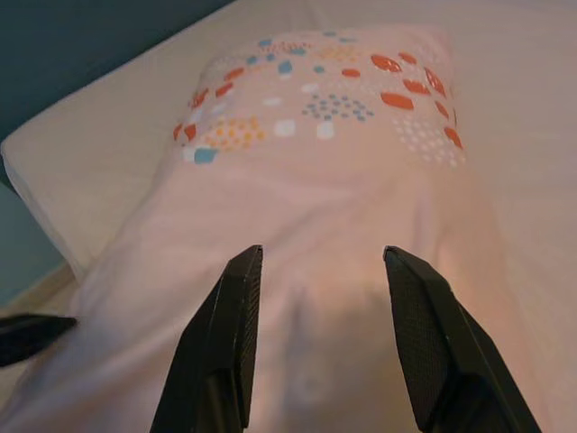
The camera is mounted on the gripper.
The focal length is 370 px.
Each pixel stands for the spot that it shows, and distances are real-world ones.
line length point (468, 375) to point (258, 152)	10.0 inches.
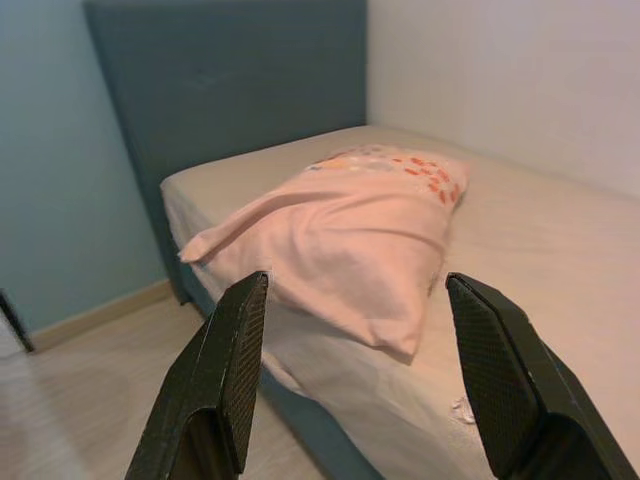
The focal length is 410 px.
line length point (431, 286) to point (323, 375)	8.9 inches.
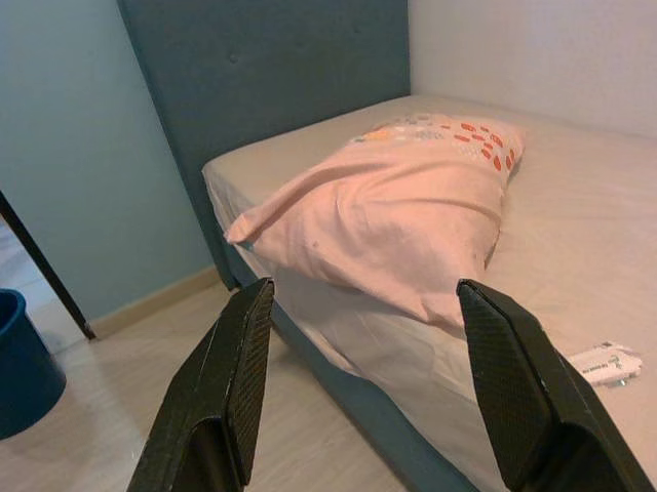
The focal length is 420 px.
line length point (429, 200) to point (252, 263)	20.0 inches.
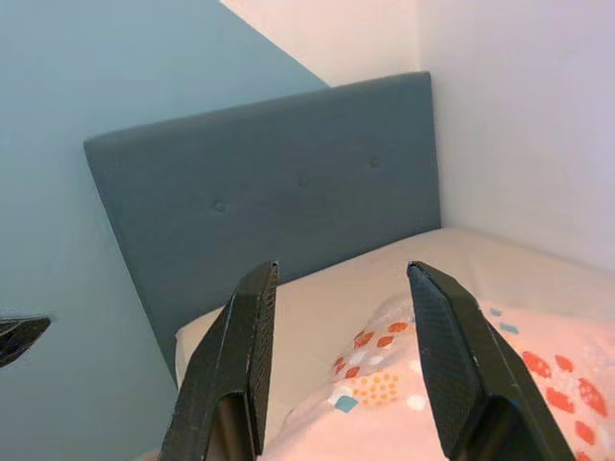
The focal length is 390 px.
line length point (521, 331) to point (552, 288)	13.5 inches.
